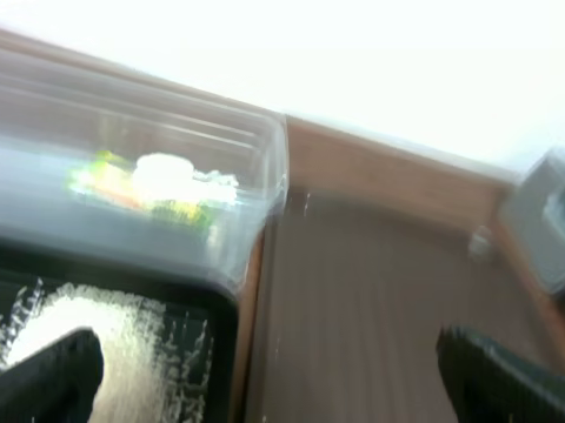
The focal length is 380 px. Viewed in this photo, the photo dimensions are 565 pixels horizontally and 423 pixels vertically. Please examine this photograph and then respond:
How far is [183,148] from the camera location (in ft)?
1.251

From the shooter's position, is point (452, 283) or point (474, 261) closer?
point (452, 283)

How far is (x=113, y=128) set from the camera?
36.6 cm

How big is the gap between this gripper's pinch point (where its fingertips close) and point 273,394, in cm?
19.5

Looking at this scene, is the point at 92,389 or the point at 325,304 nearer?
the point at 92,389

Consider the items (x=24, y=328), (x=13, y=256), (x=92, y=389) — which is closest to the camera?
(x=92, y=389)

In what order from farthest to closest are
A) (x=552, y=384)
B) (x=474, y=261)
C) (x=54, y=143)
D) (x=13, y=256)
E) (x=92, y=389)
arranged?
(x=474, y=261)
(x=54, y=143)
(x=13, y=256)
(x=92, y=389)
(x=552, y=384)

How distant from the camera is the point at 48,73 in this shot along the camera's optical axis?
0.327 m

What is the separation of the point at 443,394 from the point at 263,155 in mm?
252

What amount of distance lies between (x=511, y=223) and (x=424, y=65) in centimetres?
24.9

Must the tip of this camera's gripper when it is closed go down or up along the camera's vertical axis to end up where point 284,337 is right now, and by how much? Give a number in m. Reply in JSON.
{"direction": "down", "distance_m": 0.065}

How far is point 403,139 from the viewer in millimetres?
607

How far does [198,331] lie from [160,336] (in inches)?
1.08

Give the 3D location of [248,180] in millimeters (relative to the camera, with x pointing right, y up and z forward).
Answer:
(-35, 32, 393)

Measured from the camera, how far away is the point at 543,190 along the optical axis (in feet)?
1.613

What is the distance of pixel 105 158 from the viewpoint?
1.220 feet

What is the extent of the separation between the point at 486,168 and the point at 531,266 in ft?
0.716

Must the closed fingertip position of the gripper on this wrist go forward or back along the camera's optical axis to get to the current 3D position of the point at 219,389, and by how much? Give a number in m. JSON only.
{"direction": "forward", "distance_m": 0.152}

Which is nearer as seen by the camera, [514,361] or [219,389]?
[514,361]

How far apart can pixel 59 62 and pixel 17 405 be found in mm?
340

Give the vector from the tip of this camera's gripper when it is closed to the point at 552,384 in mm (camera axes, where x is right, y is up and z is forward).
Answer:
(50, 5, -30)

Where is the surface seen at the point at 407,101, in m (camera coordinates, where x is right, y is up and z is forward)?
(0.184, 0.163, 0.571)

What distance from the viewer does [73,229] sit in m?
0.301

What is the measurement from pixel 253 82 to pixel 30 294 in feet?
1.268

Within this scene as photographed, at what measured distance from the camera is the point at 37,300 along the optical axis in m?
0.260

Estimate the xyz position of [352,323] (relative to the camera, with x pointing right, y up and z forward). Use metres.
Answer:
(0.060, -0.097, 0.331)

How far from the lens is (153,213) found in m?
0.323
